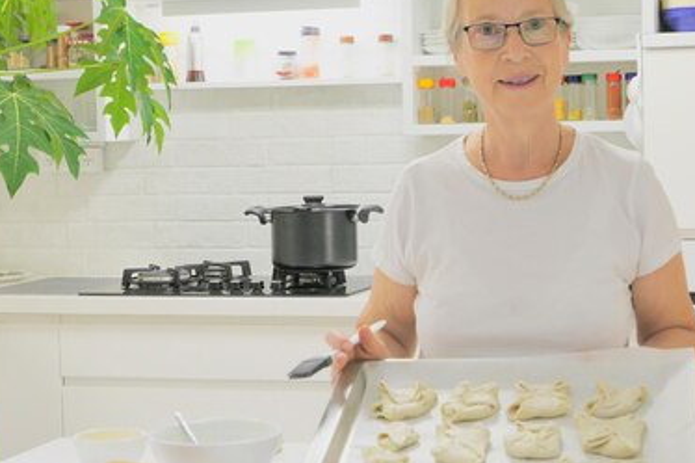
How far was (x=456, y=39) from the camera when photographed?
2.30 metres

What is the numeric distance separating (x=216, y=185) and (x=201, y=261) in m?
0.26

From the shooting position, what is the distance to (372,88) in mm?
4548

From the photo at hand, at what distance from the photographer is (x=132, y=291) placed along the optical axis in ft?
13.7

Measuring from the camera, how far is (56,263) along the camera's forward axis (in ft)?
16.0

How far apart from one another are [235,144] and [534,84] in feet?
8.40

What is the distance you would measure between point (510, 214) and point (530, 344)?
0.22 metres

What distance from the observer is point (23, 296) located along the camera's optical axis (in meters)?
4.13

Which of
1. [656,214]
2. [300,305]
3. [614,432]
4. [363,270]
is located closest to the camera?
[614,432]

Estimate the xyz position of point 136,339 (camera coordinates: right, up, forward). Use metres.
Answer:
(-0.61, -0.31, 4.06)

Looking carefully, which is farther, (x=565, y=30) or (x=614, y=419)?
(x=565, y=30)

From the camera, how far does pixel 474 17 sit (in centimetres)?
225

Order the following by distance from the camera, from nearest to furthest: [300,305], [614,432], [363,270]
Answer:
[614,432] → [300,305] → [363,270]

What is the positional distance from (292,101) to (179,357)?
1.05 m

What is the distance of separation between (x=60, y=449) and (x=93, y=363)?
2.03 metres

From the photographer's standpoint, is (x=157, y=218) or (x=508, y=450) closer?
(x=508, y=450)

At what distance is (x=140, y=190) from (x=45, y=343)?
0.82 meters

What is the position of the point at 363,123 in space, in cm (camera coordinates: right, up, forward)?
(5, 35, 458)

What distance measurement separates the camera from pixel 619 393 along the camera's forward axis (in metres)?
1.84

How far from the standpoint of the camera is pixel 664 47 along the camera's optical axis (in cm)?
373

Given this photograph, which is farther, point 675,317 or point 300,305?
point 300,305

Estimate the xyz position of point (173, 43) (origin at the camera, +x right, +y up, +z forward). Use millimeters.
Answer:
(-568, 614, 4573)

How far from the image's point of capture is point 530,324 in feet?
7.30
